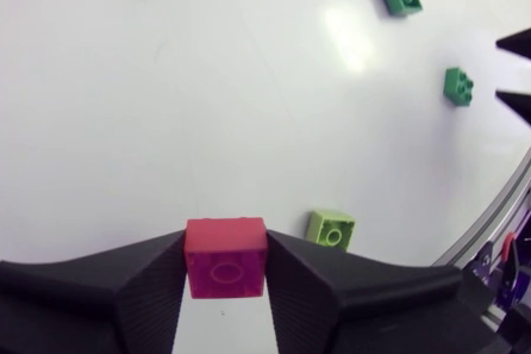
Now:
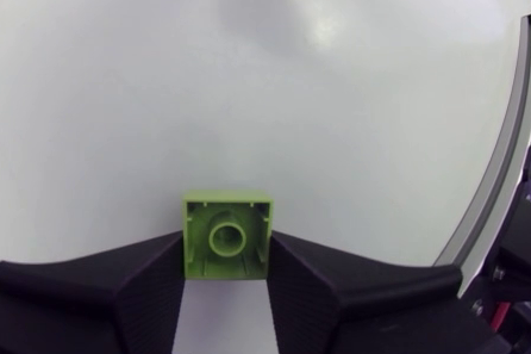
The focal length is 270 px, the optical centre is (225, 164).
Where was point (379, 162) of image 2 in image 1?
[398, 218]
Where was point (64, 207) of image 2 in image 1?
[227, 190]
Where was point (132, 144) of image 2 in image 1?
[289, 167]
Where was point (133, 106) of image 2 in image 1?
[297, 145]
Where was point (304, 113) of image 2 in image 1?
[375, 181]
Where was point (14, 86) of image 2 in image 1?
[210, 87]
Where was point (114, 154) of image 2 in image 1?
[276, 169]
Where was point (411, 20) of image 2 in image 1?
[448, 140]
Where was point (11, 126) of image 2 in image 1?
[199, 117]
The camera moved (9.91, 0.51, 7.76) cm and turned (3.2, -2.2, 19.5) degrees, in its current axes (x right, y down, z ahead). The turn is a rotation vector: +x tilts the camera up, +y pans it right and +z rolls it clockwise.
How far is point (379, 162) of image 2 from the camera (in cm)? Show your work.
Same point in image 1: (398, 218)
Lens distortion: too large to triangulate
Depth ≈ 13.3 cm
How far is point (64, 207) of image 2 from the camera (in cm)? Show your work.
Same point in image 1: (227, 190)
Lens distortion: too large to triangulate
Depth ≈ 12.0 cm
